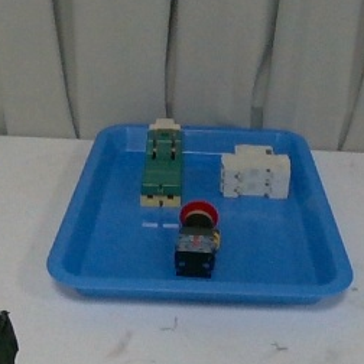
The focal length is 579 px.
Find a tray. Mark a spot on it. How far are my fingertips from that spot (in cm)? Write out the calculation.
Where the fingertips would meet: at (238, 319), depth ~ 10.2 cm
Tray: at (103, 262), depth ~ 53.6 cm
Ahead = object depth - fingertip depth = 53.6 - 10.2 = 43.4 cm
Right of the fingertips ~ -8.7 cm
Down from the fingertips ~ 3.8 cm
Straight-line distance = sqrt(ahead**2 + right**2 + down**2) = sqrt(43.4**2 + (-8.7)**2 + 3.8**2) = 44.4 cm
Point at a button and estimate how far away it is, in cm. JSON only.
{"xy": [195, 240], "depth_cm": 51.2}
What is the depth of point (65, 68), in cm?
70.7
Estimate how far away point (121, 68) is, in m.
0.68
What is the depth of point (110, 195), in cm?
63.3
